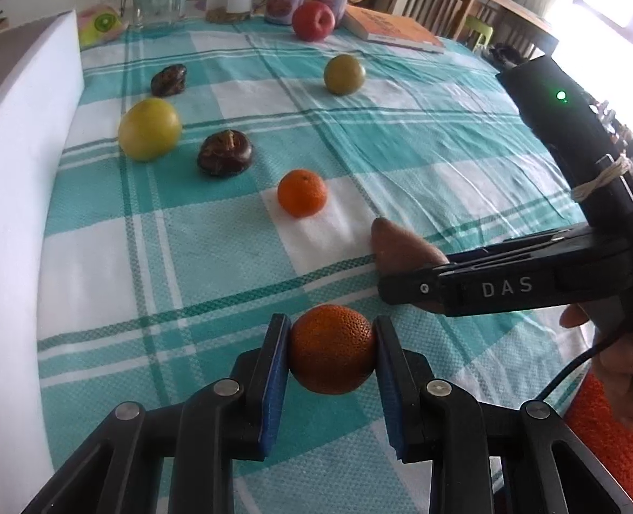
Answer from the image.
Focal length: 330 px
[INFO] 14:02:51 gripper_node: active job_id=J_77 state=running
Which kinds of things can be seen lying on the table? Fruit, dark wrinkled items and a book
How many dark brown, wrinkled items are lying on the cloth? There are two dark brown, wrinkled items.
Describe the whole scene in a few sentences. A black gripper holds an orange fruit above a table covered with a teal and white checked cloth. More fruit and some dark brown wrinkled items are spread over the cloth, and another black device marked DAS reaches in from the right.
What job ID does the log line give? J_77
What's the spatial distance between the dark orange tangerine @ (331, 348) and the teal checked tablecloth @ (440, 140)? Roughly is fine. approx. 0.33 meters
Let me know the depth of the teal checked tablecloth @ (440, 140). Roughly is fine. approx. 0.36 meters
